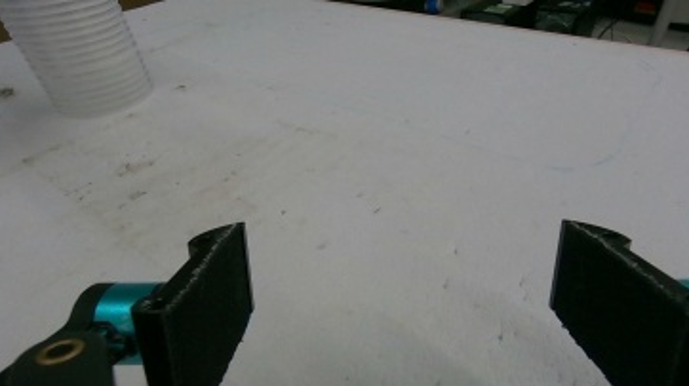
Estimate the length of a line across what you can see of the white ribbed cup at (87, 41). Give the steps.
Actual size ≈ 7.0 cm
Endpoints: (29, 66), (129, 24)
Size in pixels = sqrt((129 - 29)^2 + (66 - 24)^2) = 108 px
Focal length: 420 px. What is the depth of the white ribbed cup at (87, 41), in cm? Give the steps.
Distance from the camera = focal length * actual size / size in pixels = 420 * 7.0 / 108 = 27.2 cm
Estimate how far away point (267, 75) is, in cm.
33.0
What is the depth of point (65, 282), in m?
0.172
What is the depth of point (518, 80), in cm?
29.1
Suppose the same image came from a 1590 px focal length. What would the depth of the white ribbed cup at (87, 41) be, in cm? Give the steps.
Distance from the camera = focal length * actual size / size in pixels = 1590 * 7.0 / 108 = 103.1 cm
